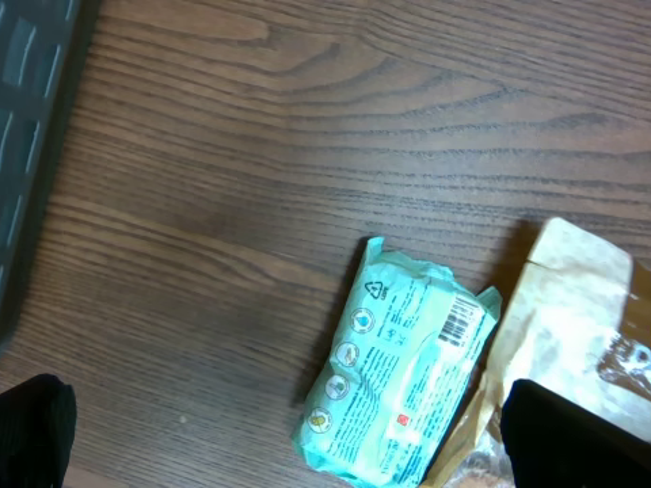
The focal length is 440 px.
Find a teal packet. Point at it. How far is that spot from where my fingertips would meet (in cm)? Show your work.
Where the fingertips would meet: at (278, 401), depth ≈ 9.5 cm
Teal packet: at (414, 327), depth ≈ 22.6 cm
Forward = object depth − fingertip depth = 22.6 − 9.5 = 13.1 cm
Right of the fingertips ≈ 6.8 cm
Down from the fingertips ≈ 0.8 cm
Straight-line distance = √(forward² + right² + down²) = √(13.1² + 6.8² + 0.8²) = 14.8 cm
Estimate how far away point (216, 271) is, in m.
0.254
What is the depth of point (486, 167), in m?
0.240
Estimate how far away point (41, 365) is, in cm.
26.7
